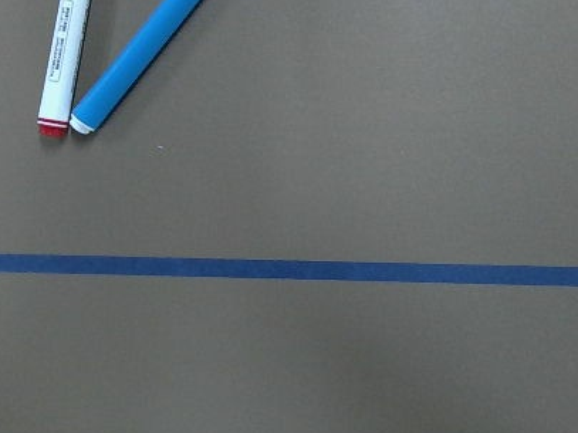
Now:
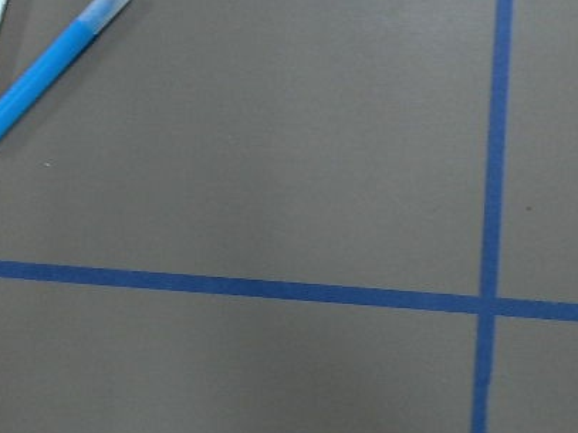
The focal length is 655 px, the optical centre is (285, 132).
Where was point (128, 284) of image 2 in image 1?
[262, 275]
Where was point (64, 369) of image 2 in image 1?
[197, 373]
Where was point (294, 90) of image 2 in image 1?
[435, 47]
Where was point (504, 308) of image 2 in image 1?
out of view
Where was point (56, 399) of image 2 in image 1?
[190, 406]
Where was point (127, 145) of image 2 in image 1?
[248, 120]
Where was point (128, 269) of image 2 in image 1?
[260, 258]
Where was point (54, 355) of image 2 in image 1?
[185, 358]
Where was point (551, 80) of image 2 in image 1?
out of view
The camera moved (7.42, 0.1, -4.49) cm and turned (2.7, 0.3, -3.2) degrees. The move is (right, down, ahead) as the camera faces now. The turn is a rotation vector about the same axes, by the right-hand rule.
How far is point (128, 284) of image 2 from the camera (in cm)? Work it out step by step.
In image 1: (262, 275)
Lens distortion: small
Corrected for the turn = (262, 275) rotated by (-2.7, -0.3, 3.2) degrees = (249, 306)
Shift in x = 249 - 128 = 121 px
Pixels from centre = 249 - 285 = -36 px
Depth = (focal length * move right - pixels from centre * move ahead) / shift = (655 * 7.42 - (-36) * (-4.49)) / 121 = (4860.1 - 161.64) / 121 = 4698.46 / 121 = 38.8 cm
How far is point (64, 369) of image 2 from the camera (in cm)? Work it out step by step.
In image 1: (197, 373)
Lens distortion: small
Corrected for the turn = (197, 373) rotated by (-2.7, -0.3, 3.2) degrees = (177, 403)
Shift in x = 177 - 64 = 113 px
Pixels from centre = 177 - 285 = -108 px
Depth = (focal length * move right - pixels from centre * move ahead) / shift = (655 * 7.42 - (-108) * (-4.49)) / 113 = (4860.1 - 484.92) / 113 = 4375.18 / 113 = 38.7 cm
